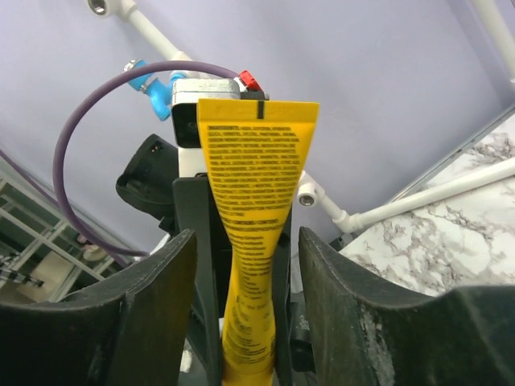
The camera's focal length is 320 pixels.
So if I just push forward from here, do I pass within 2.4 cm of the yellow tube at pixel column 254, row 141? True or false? False
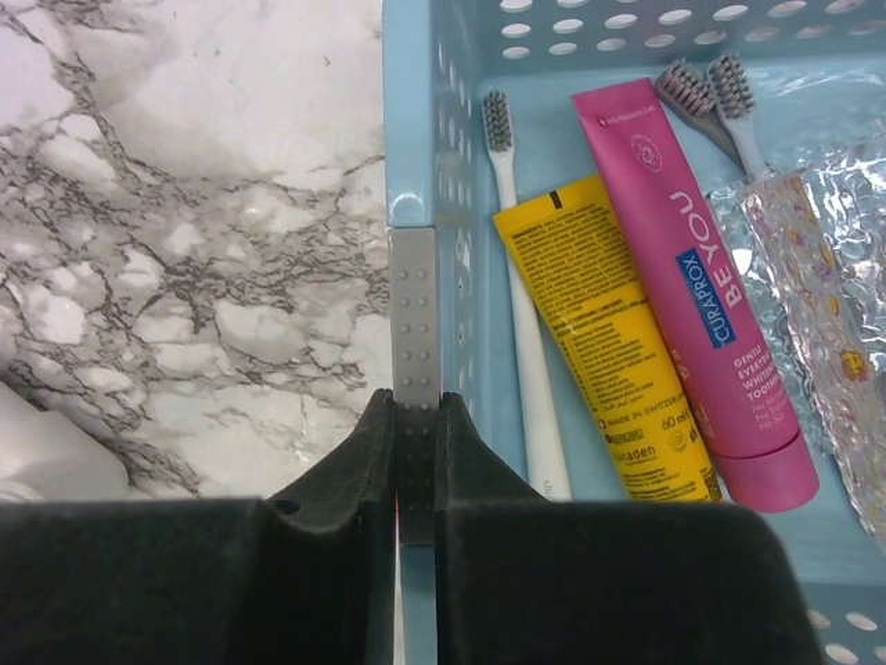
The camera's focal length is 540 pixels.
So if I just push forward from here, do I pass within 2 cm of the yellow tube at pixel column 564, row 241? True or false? False
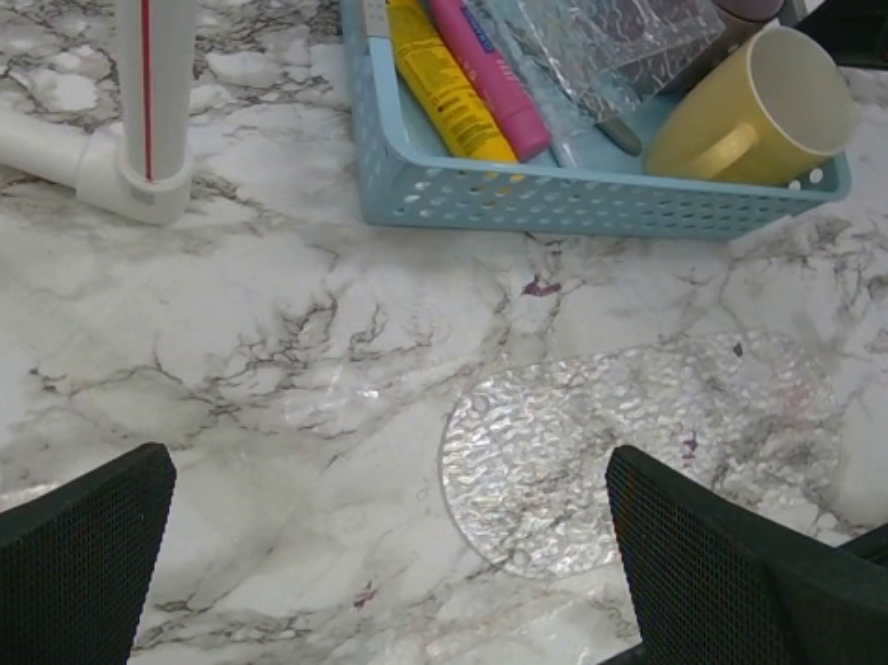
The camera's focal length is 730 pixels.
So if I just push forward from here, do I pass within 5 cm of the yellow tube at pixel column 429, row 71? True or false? False
